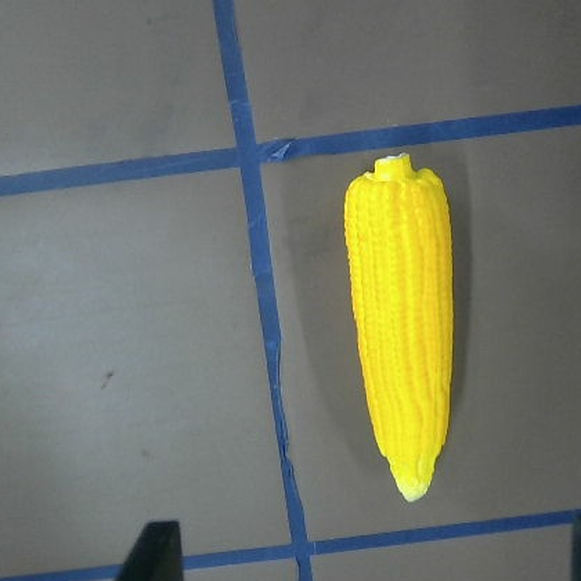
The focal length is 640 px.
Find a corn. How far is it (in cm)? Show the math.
Pixel: (397, 230)
Edge pixels: (358, 332), (453, 323)
Apparent size = sqrt((453 - 358)^2 + (332 - 323)^2) = 95 px
Real size: about 4.7 cm
Depth = focal length * real size / apparent size = 640 * 4.7 / 95 = 31.7 cm
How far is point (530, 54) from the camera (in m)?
0.314
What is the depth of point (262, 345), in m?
0.353
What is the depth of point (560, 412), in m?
0.373
